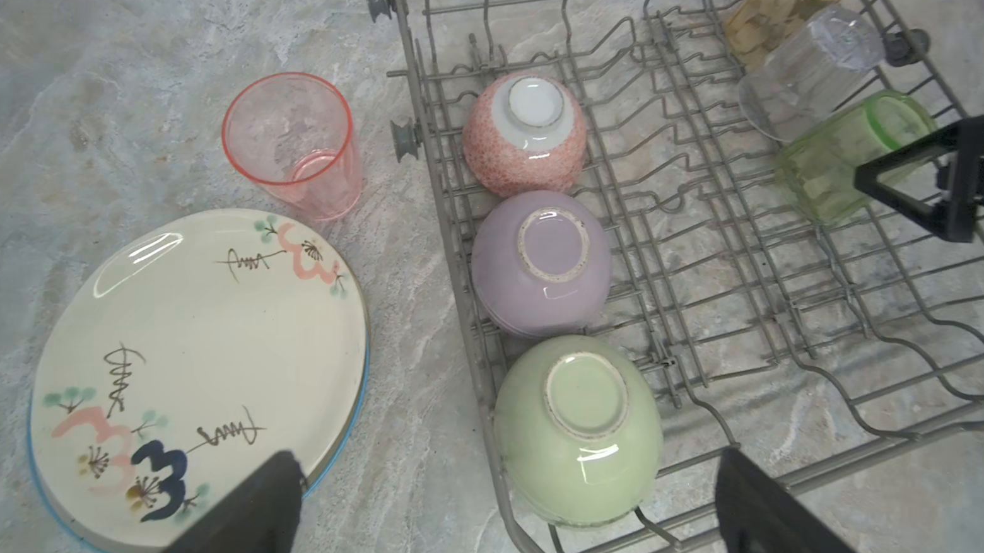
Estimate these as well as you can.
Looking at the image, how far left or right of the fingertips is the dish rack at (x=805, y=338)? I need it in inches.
Seen from the wrist camera, the dish rack at (x=805, y=338) is offset from the fingertips by 10.4 inches right.
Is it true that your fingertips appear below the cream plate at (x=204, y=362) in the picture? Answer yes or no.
Yes.
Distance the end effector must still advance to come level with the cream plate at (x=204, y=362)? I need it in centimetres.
The gripper's remaining advance to be level with the cream plate at (x=204, y=362) is 16.3 centimetres.
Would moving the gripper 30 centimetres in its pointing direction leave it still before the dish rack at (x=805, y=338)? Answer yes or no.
No
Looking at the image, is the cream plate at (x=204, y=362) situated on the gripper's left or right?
Compared with the jaws, the cream plate at (x=204, y=362) is off to the left.
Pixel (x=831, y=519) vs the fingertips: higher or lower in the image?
Pixel (x=831, y=519) is lower in the image.
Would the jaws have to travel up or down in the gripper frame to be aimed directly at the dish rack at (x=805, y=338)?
To aim directly at the dish rack at (x=805, y=338), the end effector must shift, in its own frame, down.
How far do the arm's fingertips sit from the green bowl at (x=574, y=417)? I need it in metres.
Straight-line range from the fingertips to the green bowl at (x=574, y=417): 0.167 metres.
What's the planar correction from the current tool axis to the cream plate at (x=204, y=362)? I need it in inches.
To center the cream plate at (x=204, y=362) on the tool axis, the gripper moves 8.1 inches left and 4.7 inches down.
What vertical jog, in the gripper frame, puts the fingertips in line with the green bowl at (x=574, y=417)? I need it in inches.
The TCP, moving up or down in the tool frame to center on the green bowl at (x=574, y=417), needs to go 4.5 inches down.
